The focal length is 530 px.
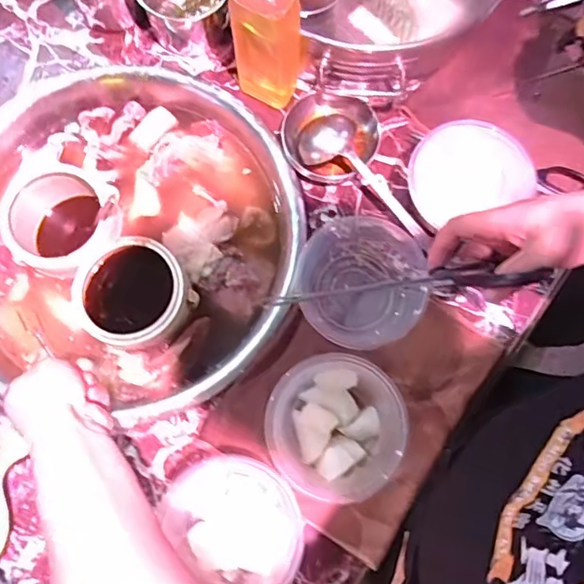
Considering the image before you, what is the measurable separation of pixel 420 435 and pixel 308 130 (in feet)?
1.219

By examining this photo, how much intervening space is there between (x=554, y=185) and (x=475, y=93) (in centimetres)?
15.5

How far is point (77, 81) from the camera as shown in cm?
67.5

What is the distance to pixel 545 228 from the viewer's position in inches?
15.49

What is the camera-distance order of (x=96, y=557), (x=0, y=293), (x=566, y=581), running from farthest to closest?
(x=0, y=293), (x=96, y=557), (x=566, y=581)

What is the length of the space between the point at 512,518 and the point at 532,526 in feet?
0.060

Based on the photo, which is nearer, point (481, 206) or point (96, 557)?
point (96, 557)

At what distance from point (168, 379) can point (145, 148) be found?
0.317 m

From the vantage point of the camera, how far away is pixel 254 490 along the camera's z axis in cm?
58.1

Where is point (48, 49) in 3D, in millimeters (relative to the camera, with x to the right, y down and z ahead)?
(-325, -325, 697)

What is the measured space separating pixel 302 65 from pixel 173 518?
1.776ft

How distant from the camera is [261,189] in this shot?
28.36 inches

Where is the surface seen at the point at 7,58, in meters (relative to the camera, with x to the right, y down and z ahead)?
(-0.377, -0.310, 0.692)

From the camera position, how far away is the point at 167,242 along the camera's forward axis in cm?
66.5

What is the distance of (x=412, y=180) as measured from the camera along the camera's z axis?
57.8 centimetres

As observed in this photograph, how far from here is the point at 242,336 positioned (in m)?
0.662

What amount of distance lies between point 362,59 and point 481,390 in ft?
1.314

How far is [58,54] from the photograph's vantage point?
27.38 inches

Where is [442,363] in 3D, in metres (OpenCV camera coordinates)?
(0.173, 0.081, 0.615)

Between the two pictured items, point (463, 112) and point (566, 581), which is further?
point (463, 112)

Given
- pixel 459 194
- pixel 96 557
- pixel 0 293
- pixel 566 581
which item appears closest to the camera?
pixel 566 581

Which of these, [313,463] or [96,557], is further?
[313,463]

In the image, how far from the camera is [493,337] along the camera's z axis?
0.618 m
